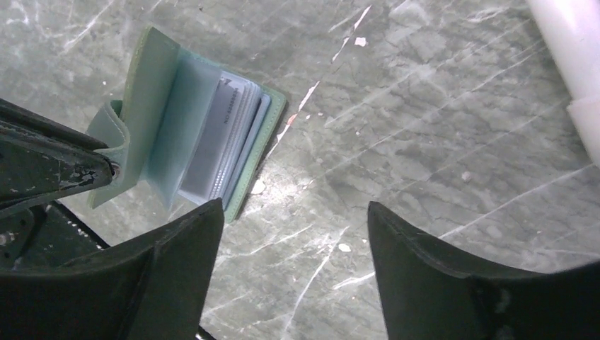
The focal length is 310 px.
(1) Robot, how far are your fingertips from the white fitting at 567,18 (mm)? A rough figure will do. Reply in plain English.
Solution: The distance separating the white fitting at 567,18 from the fingertips is 172 mm.
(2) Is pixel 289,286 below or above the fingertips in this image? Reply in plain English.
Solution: In the image, pixel 289,286 is below the fingertips.
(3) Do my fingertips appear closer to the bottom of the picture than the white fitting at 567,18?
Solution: Yes.
